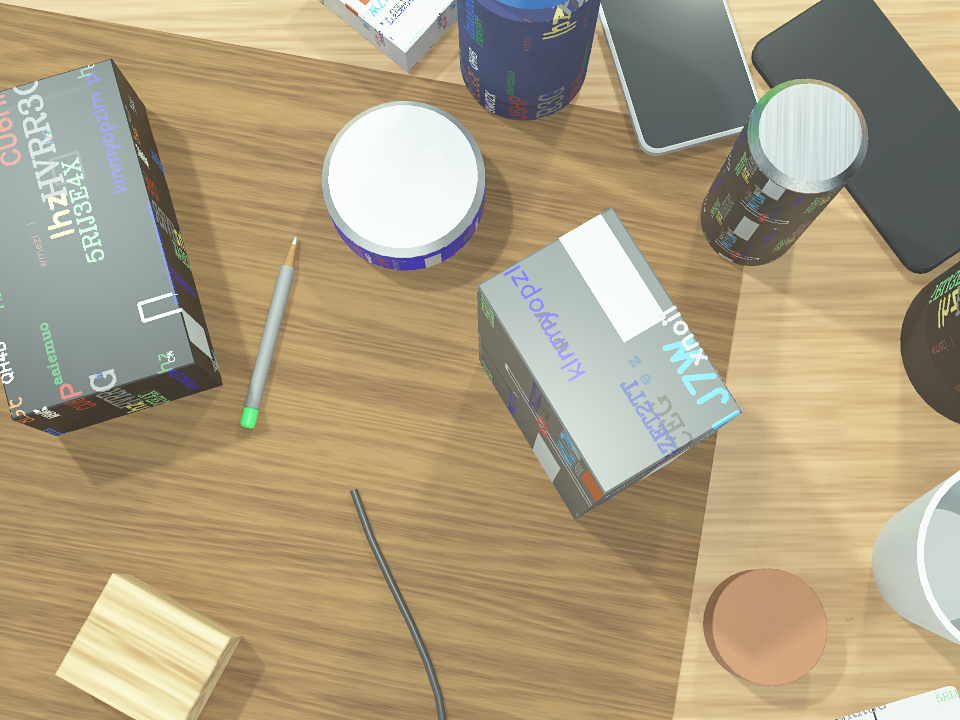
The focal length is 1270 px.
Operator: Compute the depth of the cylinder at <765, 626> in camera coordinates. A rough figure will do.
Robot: 0.62 m
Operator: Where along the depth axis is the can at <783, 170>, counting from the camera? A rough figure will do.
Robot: 0.55 m
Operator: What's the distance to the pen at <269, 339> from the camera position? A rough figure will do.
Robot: 0.67 m
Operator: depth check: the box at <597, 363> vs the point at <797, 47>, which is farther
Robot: the point at <797, 47>
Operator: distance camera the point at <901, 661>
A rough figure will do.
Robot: 0.65 m
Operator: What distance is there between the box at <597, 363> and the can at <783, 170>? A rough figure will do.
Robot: 0.13 m
